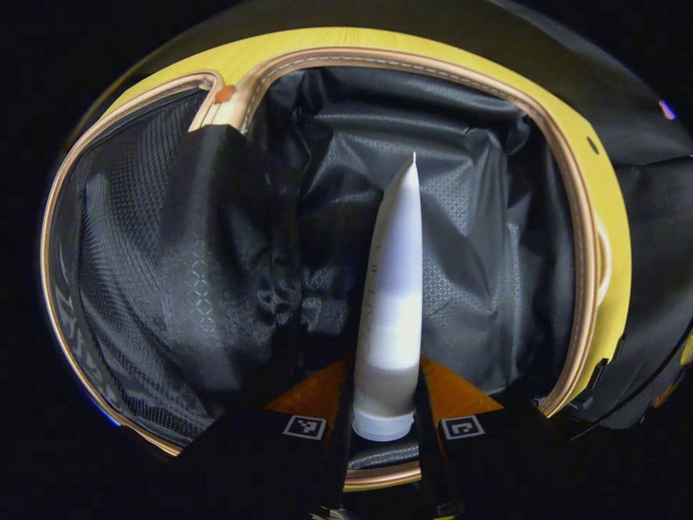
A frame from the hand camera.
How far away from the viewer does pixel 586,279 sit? Approximately 12.0 centimetres.
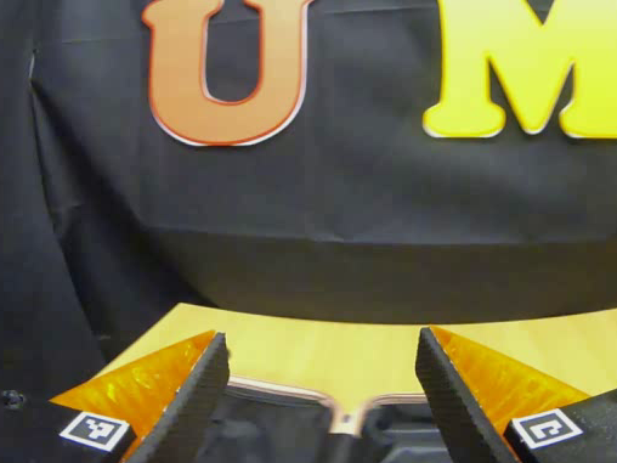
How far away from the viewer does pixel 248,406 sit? Approximately 36.7 centimetres.
